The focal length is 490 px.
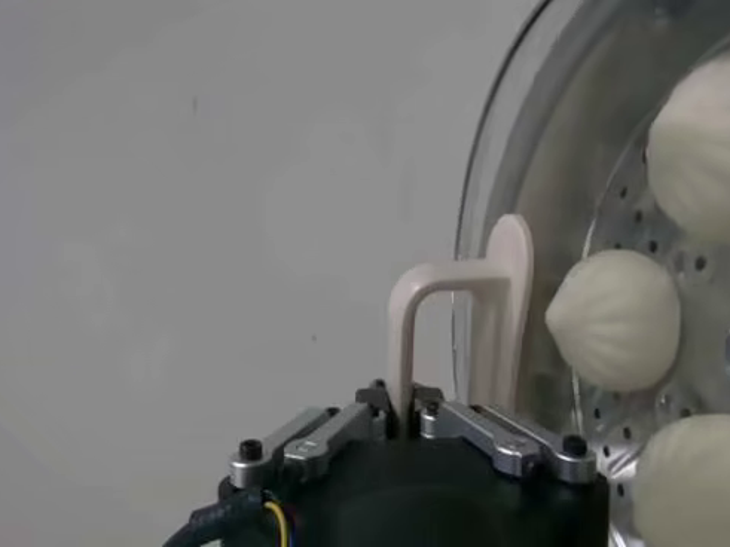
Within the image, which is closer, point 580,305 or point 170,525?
point 580,305

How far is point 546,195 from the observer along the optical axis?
1.004 ft

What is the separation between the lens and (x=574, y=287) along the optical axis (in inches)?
10.63

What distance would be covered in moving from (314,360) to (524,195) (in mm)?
303

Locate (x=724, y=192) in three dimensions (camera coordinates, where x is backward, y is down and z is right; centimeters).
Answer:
(-18.1, -3.0, 13.5)

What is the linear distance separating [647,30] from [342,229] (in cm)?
33.8

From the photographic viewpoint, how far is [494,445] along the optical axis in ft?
0.521

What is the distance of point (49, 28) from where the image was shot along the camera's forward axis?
467 millimetres

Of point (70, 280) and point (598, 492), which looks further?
point (70, 280)

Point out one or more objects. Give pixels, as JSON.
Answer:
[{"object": "glass lid", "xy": [495, 179]}]

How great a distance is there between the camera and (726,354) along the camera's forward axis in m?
0.218

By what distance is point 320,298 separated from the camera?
0.521m

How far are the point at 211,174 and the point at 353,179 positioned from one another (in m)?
0.143

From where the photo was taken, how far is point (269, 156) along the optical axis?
1.641 feet

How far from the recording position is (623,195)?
295mm

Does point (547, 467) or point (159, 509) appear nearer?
point (547, 467)

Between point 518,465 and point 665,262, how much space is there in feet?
0.559

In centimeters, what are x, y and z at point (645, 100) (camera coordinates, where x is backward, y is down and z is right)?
(-26.2, -9.4, 15.3)
